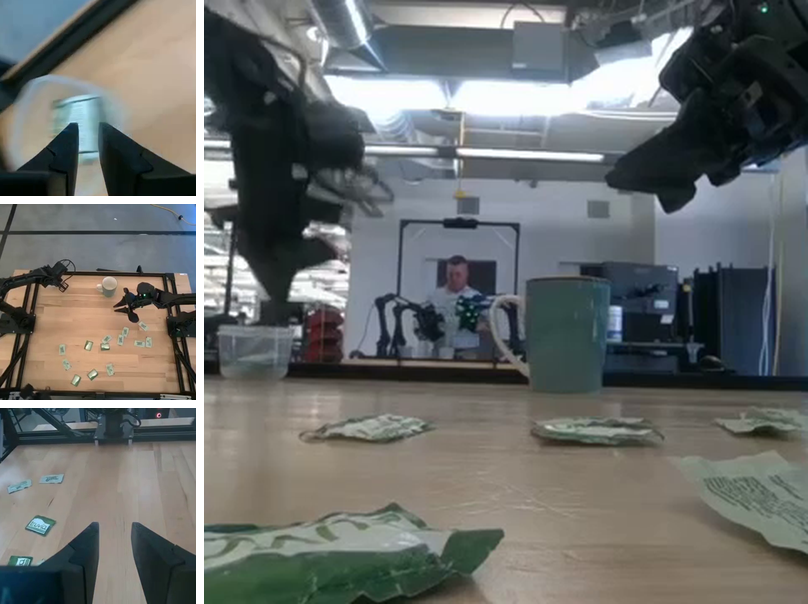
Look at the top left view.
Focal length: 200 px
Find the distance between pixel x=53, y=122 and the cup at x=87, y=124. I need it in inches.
1.7 in

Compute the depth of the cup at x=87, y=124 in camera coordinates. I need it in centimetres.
18.4 cm

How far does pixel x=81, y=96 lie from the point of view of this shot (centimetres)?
18.5 cm

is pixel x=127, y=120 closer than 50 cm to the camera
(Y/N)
Y

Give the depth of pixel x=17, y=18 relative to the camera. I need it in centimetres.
118.3 cm

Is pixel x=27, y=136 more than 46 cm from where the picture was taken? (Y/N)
N

